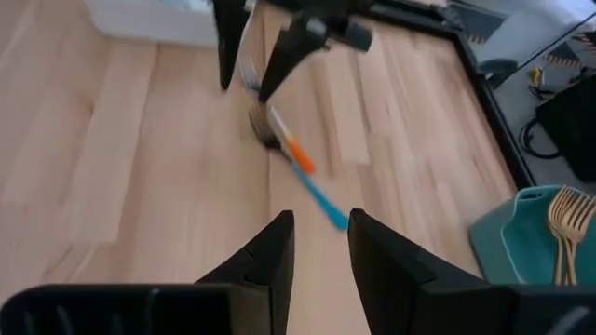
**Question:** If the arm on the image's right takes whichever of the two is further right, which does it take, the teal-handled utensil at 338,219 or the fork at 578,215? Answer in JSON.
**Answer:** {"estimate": "the fork"}

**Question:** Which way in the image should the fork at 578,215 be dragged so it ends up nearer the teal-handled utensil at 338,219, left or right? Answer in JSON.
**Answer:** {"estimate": "left"}

